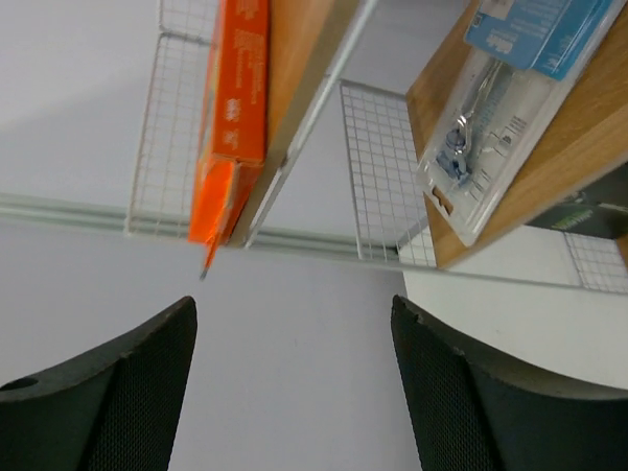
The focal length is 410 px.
Would the wooden board at (585, 143) have to move rightward in the picture to reach its centre?
Answer:
no
If the wooden board at (585, 143) were nudged toward the picture's centre line, which way would it travel, left or right?
Answer:
left
